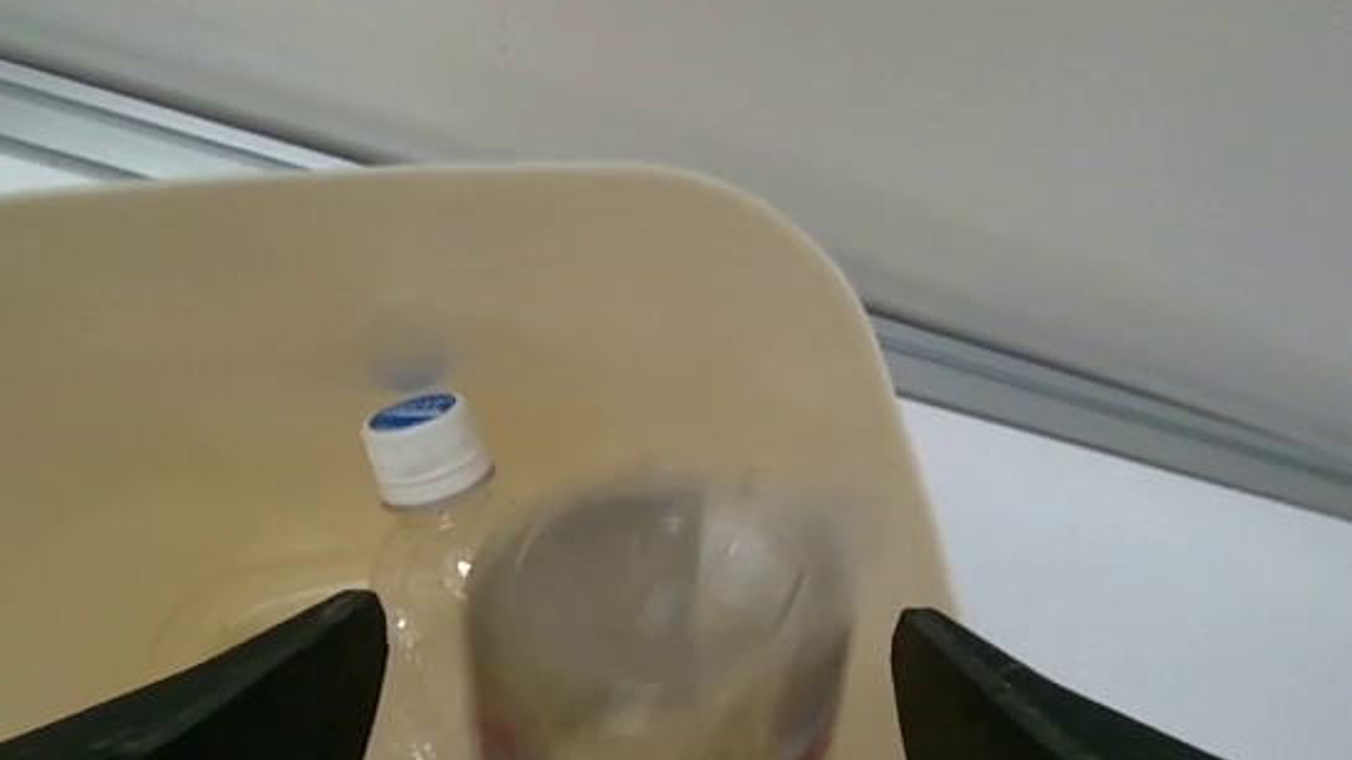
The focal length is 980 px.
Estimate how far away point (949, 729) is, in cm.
11.8
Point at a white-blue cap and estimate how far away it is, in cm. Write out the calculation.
Position in the image: (422, 461)
Edge pixels: (401, 399), (445, 501)
Size in the image = sqrt((445 - 401)^2 + (501 - 399)^2) = 111 px
Physical size ≈ 3.0 cm
Depth = focal length * physical size / size in the image = 980 * 3.0 / 111 = 26.5 cm
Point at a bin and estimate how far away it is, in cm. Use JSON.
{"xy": [699, 204], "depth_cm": 20.8}
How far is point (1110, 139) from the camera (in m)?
0.39
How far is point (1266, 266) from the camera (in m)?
0.45
